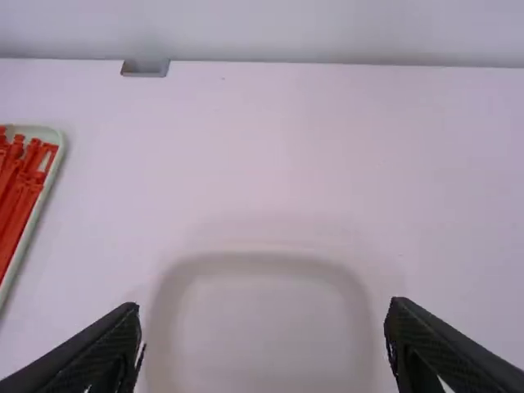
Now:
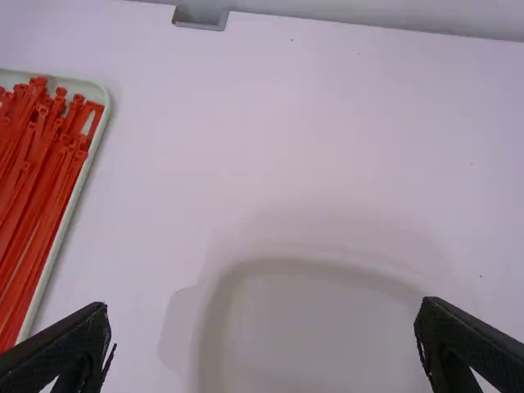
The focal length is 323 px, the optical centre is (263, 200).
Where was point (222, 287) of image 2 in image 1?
[170, 291]
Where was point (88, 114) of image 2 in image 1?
[44, 154]
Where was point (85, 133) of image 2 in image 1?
[42, 170]
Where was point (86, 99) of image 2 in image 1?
[42, 142]
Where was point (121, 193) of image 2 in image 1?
[75, 218]
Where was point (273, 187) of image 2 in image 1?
[213, 199]
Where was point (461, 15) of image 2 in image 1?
[359, 49]
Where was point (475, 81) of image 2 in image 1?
[377, 97]
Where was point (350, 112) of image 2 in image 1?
[275, 131]
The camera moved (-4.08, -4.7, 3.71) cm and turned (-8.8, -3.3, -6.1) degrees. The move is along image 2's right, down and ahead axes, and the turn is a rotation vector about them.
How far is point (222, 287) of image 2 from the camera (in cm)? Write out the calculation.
In image 1: (170, 291)
Lens distortion: small
With the camera's turn undone = (170, 291) rotated by (8.8, 3.3, 6.1) degrees = (186, 230)
Disparity in y = 230 - 287 = -57 px
Pixels from centre = 230 - 200 = 30 px
Depth = (focal length × move down - pixels from centre × move ahead) / disparity = (323 × (-4.7) - 30 × 3.71) / (-57) = (-1518.1 - 111.3) / (-57) = -1629.4 / (-57) = 28.6 cm
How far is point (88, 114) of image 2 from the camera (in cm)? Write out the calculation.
In image 1: (44, 154)
Lens distortion: small
With the camera's turn undone = (44, 154) rotated by (8.8, 3.3, 6.1) degrees = (71, 82)
Disparity in y = 82 - 114 = -32 px
Pixels from centre = 82 - 200 = -118 px
Depth = (focal length × move down - pixels from centre × move ahead) / disparity = (323 × (-4.7) - (-118) × 3.71) / (-32) = (-1518.1 - (-437.78)) / (-32) = -1080.32 / (-32) = 33.8 cm
